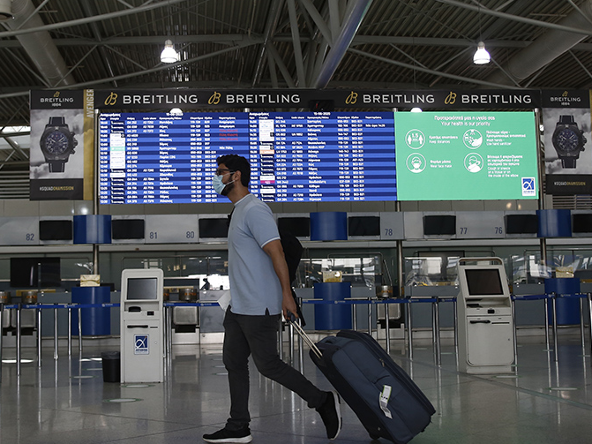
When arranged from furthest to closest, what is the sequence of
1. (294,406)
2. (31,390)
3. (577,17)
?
(577,17)
(31,390)
(294,406)

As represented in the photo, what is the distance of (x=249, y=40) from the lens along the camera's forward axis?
1420 centimetres

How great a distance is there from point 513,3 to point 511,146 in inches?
147

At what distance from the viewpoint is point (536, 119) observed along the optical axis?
1118 centimetres

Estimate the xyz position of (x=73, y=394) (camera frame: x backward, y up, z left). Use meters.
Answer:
(-6.51, -1.57, 2.03)

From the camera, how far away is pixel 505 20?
13917 mm

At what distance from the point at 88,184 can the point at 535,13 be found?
28.8 ft

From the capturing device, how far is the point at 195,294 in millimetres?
10162

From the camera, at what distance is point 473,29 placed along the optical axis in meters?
14.4

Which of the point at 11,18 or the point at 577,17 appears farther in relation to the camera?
the point at 577,17

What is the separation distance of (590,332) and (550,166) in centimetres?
344

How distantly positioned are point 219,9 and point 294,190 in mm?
4411

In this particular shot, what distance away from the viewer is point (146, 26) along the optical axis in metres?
13.8

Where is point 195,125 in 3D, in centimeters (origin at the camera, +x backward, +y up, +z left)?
(-1081, 145, 151)

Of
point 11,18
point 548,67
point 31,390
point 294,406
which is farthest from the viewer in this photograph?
point 548,67

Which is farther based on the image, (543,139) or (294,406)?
(543,139)

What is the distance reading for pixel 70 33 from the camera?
1357 centimetres

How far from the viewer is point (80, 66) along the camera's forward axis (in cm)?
1565

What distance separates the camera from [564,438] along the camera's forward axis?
4065 millimetres

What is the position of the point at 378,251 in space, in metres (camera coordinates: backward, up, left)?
(-16.03, -0.65, -1.85)

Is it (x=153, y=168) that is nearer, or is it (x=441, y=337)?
(x=153, y=168)

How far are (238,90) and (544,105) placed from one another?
4739 millimetres

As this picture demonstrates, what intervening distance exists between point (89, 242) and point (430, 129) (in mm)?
5384
